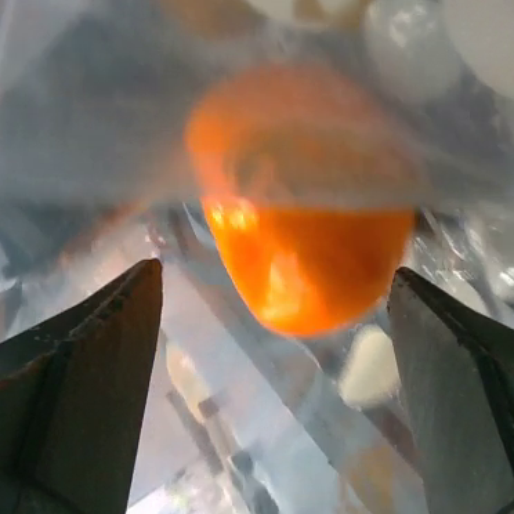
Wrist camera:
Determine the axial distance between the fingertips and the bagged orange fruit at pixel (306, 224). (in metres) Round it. Still 0.01 metres.
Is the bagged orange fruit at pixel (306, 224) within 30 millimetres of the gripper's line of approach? Yes
